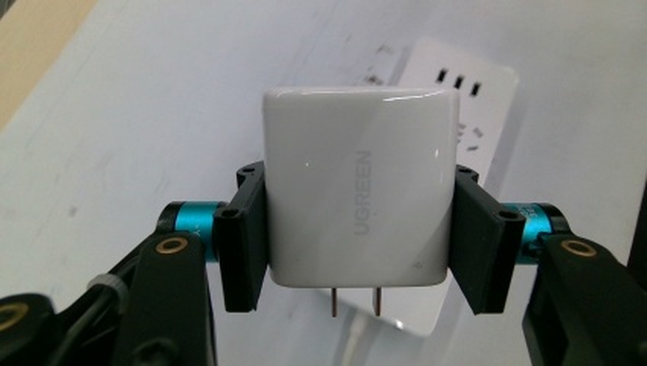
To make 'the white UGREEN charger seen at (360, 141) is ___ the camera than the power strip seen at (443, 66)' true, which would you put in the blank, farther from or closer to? Closer to
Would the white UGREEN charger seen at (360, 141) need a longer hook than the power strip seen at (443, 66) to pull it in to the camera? No
